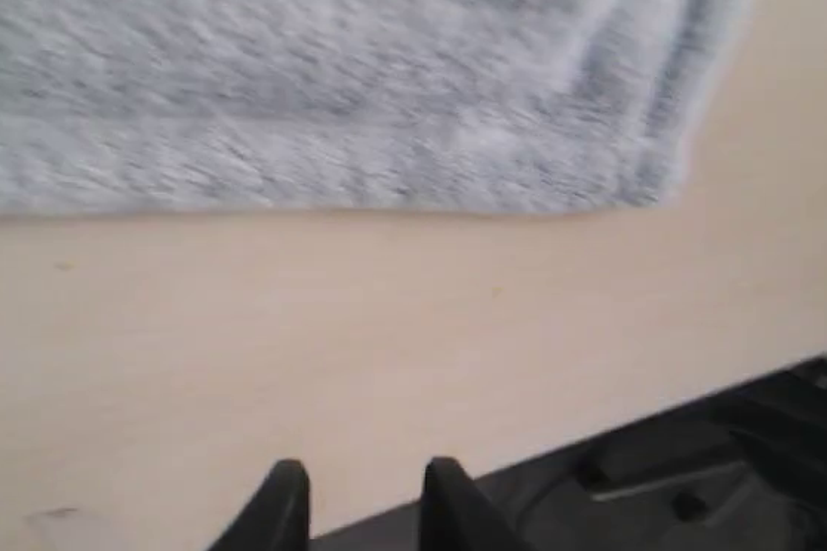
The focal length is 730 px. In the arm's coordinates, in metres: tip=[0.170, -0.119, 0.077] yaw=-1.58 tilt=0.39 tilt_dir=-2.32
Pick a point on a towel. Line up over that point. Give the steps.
Towel: pixel (49, 104)
Going straight down, the gripper lands at: (268, 252)
Offset right in the image ≈ -0.042 m
Offset up in the image ≈ 0.044 m
Image right, in the arm's axes = (cos(yaw), sin(yaw)) = (cos(-1.58), sin(-1.58)) = (-0.009, -1.000)
Image up, in the arm's axes = (-sin(yaw), cos(yaw)) = (1.000, -0.009)
Move = offset right * image right + offset up * image up = -0.042 * (-0.009, -1.000) + 0.044 * (1.000, -0.009) = (0.044, 0.042) m
New position = tip + move = (0.170, -0.119) + (0.044, 0.042) = (0.214, -0.077) m
Length of the move = sqrt(0.044^2 + 0.042^2) = 0.061 m
Lined up before the move (within 0.02 m)? 0.061 >= 0.02, so no
